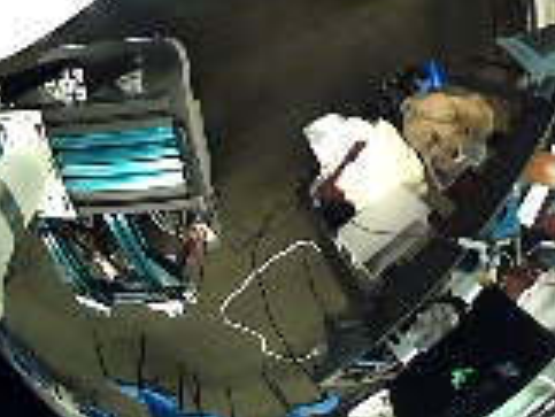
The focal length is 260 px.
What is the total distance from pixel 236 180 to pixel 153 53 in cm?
70.3

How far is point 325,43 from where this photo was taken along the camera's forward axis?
940 mm

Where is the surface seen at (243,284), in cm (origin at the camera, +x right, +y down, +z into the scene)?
(-22.0, 46.5, 172.1)

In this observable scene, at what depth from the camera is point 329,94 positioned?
3.576 ft

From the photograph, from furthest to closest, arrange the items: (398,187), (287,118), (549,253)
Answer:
(287,118) → (398,187) → (549,253)

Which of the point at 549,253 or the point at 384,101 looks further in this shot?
the point at 384,101

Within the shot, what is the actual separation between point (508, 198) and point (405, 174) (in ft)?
1.821

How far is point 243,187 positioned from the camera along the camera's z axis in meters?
1.313

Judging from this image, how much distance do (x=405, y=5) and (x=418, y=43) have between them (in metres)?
0.227

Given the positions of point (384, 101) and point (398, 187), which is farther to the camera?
point (398, 187)

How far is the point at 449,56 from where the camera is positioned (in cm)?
104.5

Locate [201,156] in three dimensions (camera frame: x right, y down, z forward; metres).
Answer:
(-0.256, -0.153, 0.901)

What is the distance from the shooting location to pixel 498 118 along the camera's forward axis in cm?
76.3

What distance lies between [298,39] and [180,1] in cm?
51.0

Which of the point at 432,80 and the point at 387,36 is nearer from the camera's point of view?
the point at 432,80

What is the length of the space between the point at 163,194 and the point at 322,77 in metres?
0.882

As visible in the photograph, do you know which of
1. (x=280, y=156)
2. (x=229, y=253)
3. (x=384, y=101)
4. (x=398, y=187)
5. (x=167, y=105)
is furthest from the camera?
(x=229, y=253)

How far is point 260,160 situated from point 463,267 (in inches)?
36.78

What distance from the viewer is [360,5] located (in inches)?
32.99

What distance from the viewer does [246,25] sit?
871 mm

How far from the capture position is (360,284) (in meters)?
0.745

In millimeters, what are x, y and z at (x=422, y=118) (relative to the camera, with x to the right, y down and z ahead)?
(469, -263, 729)

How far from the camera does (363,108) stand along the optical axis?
1158 mm
